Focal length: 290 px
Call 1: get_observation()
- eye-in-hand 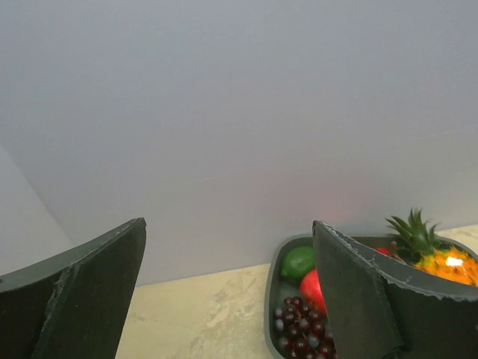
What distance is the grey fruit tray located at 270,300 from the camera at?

49.7 cm

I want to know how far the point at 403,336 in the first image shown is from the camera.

6.6 cm

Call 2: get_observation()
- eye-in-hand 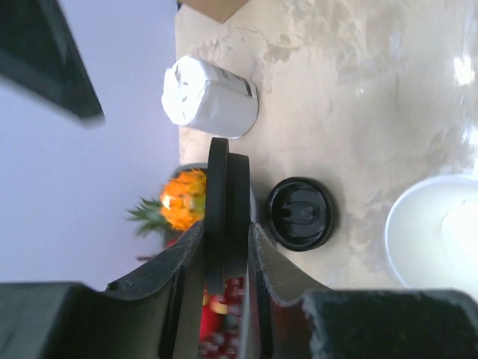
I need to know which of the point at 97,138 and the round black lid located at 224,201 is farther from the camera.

the point at 97,138

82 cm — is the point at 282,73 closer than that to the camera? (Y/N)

Y

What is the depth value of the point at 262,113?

45.8 cm

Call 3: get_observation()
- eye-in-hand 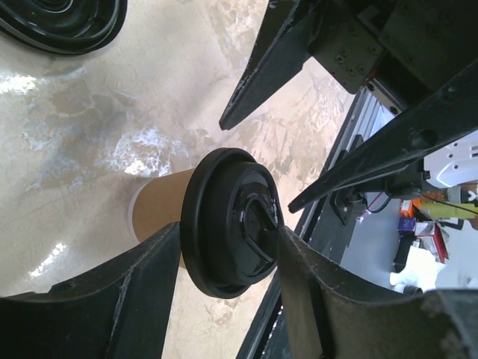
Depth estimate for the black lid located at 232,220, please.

14.8 cm

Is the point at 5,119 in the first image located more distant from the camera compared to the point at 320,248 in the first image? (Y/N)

Y

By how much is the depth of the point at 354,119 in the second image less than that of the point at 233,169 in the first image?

16.5 cm

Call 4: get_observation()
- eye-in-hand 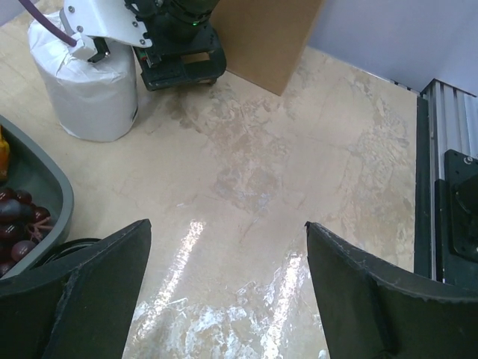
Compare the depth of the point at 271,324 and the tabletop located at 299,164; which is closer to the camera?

the point at 271,324

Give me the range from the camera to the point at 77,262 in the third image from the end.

50.2 cm

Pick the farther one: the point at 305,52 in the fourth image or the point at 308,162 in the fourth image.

the point at 305,52 in the fourth image

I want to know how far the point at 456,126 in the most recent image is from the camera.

56.0 cm

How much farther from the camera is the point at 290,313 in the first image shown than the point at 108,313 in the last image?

37.7 cm

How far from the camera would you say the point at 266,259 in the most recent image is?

35.8 cm

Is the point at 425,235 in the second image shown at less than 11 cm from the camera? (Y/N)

N

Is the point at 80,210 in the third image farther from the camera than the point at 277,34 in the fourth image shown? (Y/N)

N

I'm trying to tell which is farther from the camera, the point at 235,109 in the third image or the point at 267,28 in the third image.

the point at 235,109 in the third image

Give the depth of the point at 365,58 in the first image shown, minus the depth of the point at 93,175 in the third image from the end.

-12.8 cm

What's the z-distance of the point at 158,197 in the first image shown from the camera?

52.4 cm

